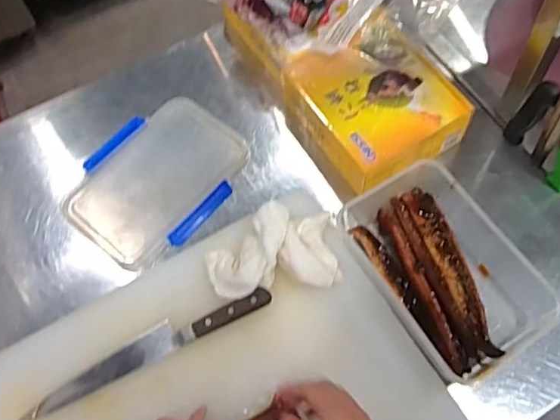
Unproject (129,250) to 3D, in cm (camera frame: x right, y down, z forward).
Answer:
(-20.4, 5.5, 75.3)

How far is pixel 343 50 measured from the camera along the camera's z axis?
0.778 m

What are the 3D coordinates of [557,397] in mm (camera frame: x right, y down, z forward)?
(331, 224, 645)

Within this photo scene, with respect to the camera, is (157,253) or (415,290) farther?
(157,253)

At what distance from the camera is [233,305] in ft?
2.219

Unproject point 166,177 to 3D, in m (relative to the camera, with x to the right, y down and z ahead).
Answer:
(-0.164, -0.047, 0.799)

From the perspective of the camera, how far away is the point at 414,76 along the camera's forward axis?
760 mm

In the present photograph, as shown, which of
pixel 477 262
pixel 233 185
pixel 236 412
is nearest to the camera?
pixel 236 412

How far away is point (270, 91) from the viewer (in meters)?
0.861

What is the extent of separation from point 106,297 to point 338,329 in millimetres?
301

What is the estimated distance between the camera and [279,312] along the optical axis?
679 mm

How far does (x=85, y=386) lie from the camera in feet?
2.159

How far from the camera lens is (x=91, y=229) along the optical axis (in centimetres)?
77.1

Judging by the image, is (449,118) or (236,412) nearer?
(236,412)

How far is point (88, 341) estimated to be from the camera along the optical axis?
0.686 meters

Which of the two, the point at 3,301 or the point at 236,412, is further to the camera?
the point at 3,301

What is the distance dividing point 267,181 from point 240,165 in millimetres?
47

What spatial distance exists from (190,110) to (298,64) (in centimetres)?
18.5

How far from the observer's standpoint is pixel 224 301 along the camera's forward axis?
682mm

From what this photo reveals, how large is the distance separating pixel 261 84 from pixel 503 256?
44.4cm

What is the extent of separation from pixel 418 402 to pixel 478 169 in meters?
0.338

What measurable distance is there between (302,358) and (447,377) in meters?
0.173

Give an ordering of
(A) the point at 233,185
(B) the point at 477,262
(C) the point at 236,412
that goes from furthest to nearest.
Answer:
(A) the point at 233,185 → (B) the point at 477,262 → (C) the point at 236,412
